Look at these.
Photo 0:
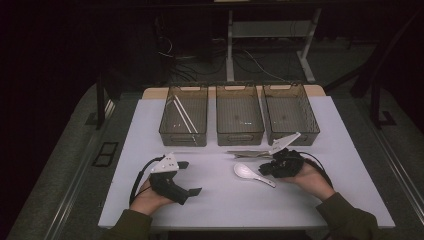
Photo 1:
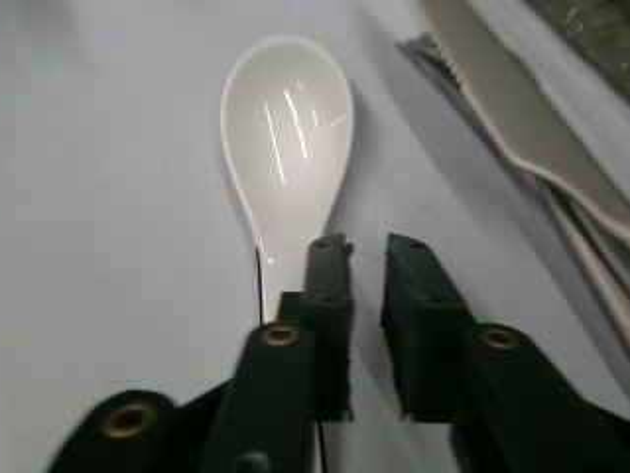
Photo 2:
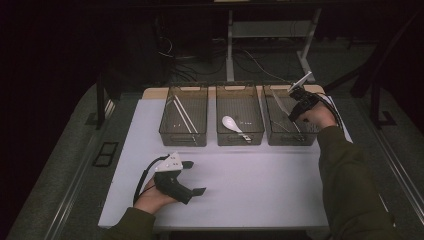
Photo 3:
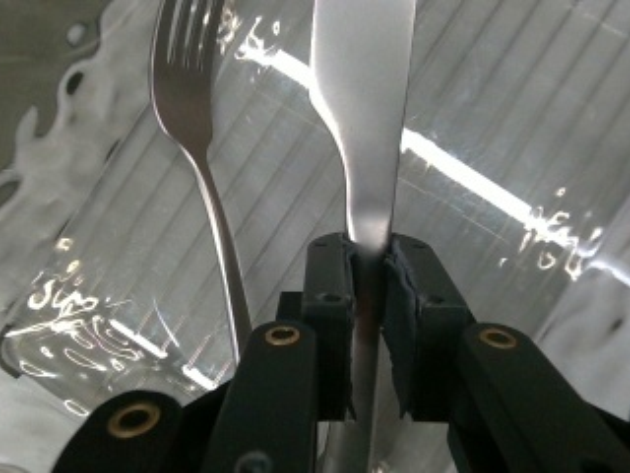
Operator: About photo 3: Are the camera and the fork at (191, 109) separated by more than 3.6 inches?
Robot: yes
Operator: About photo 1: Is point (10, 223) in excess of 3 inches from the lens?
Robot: yes
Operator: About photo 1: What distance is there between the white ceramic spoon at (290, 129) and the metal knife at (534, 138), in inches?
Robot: 2.9 inches or so.
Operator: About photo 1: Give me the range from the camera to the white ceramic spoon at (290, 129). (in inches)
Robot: Roughly 5.7 inches.
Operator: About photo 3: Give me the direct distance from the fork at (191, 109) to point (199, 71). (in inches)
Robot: That's roughly 0.5 inches.
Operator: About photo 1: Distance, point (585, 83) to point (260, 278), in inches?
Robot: I'd say 4.9 inches.
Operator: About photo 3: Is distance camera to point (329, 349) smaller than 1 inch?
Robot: no
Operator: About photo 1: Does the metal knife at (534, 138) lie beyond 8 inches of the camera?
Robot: no
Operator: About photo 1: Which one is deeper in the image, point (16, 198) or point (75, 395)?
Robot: Point (16, 198) is the more distant one.
